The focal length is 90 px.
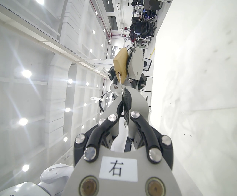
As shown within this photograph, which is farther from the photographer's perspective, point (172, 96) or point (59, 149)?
point (59, 149)

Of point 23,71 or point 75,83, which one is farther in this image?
point 75,83

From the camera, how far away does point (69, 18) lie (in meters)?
3.423

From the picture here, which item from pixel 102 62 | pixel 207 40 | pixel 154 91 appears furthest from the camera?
pixel 102 62

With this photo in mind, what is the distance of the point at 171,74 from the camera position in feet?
1.108

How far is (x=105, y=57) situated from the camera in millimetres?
6323

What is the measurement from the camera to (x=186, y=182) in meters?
0.197

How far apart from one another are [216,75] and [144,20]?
15.084 feet

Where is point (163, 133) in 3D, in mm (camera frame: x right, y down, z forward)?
(197, 174, 385)

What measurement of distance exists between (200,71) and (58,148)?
16.101 feet

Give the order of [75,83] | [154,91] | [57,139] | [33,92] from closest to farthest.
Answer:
[154,91], [33,92], [57,139], [75,83]

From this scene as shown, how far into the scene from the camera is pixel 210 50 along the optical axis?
0.159 meters

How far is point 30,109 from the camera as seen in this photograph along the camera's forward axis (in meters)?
2.690

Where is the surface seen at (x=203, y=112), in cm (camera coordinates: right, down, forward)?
(17.4, 3.9, 17.4)

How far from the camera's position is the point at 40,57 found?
282.9 cm

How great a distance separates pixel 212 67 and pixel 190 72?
67mm

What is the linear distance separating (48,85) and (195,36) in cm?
411.9

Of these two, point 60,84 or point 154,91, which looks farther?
point 60,84

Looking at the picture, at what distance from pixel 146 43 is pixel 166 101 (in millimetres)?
5188

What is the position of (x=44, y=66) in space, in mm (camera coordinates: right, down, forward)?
(-2629, -959, 3008)

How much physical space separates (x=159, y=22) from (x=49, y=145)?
5.962m

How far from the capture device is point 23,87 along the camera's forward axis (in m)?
2.504

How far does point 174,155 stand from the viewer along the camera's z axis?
0.270m
